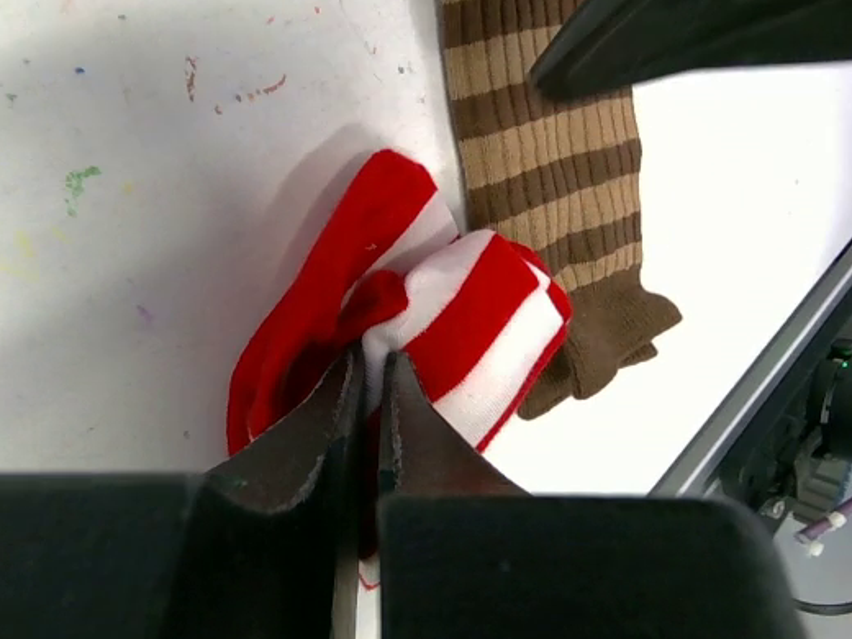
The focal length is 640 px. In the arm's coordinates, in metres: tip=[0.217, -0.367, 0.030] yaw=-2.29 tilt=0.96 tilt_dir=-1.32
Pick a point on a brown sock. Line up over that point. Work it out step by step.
Brown sock: at (549, 169)
Spot straight below the gripper: (332, 347)
Gap right in the picture ≈ 0.070 m
Gap up in the picture ≈ 0.046 m
Picture right, in the arm's axes = (cos(yaw), sin(yaw)) = (cos(-2.29), sin(-2.29)) = (-0.659, -0.752)
Picture up, in the arm's axes = (-sin(yaw), cos(yaw)) = (0.752, -0.659)
Move = gap right * picture right + gap up * picture up = 0.070 * (-0.659, -0.752) + 0.046 * (0.752, -0.659) = (-0.012, -0.083) m
Goal = tip + move = (0.217, -0.367) + (-0.012, -0.083) = (0.205, -0.450) m
Length of the move = sqrt((-0.012)^2 + (-0.083)^2) = 0.084 m
Lined up before moving (within 0.02 m)? 0.084 >= 0.02, so no
